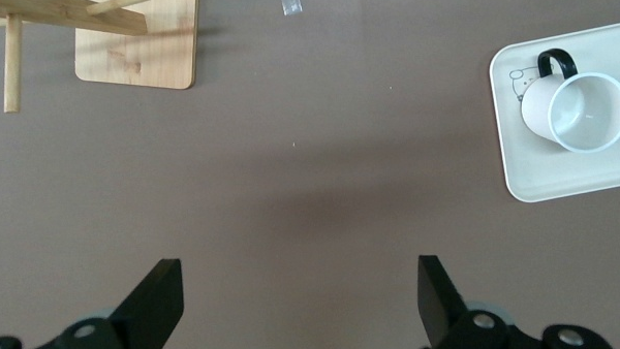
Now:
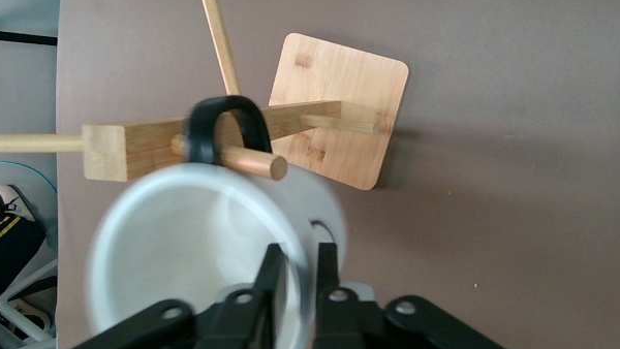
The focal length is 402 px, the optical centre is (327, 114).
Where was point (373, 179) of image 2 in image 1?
[189, 76]
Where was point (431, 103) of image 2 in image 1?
[223, 0]
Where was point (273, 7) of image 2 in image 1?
out of view
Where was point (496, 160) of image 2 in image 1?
[284, 36]
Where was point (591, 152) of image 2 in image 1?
[350, 12]
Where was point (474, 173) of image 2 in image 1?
[271, 51]
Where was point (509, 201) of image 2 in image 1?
[302, 67]
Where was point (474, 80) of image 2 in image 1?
out of view
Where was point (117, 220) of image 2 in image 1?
out of view
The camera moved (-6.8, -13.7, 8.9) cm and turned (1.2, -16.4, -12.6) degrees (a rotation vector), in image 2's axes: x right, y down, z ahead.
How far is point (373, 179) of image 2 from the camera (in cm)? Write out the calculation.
Match in image 1: (189, 76)
Lens distortion: small
Corrected for the turn = (189, 76) rotated by (-1.2, 16.4, 12.6) degrees = (318, 71)
Disparity in y = 71 - 179 = -108 px
Pixels from centre = 71 - 114 = -43 px
Depth = (focal length × move down - pixels from centre × move ahead) / disparity = (402 × (-13.7) - (-43) × 8.9) / (-108) = (-5507.4 - (-382.7)) / (-108) = -5124.7 / (-108) = 47.5 cm
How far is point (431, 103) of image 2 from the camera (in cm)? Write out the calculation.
Match in image 1: (223, 0)
Lens distortion: small
Corrected for the turn = (223, 0) rotated by (-1.2, 16.4, 12.6) degrees = (365, 5)
Disparity in y = 5 - 103 = -98 px
Pixels from centre = 5 - 114 = -109 px
Depth = (focal length × move down - pixels from centre × move ahead) / disparity = (402 × (-13.7) - (-109) × 8.9) / (-98) = (-5507.4 - (-970.1)) / (-98) = -4537.3 / (-98) = 46.3 cm
